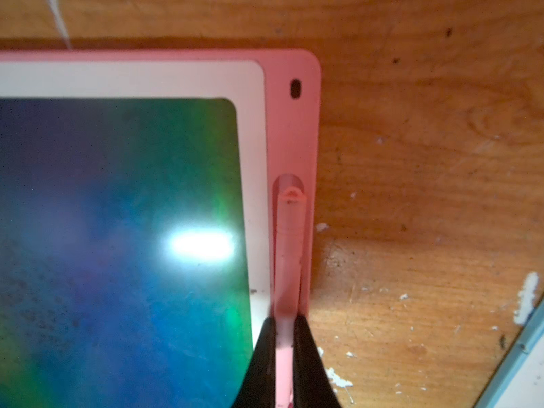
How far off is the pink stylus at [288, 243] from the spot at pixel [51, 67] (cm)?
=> 8.8 centimetres
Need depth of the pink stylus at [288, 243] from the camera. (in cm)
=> 8.2 centimetres
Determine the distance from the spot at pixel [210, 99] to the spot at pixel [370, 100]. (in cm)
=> 4.9 centimetres
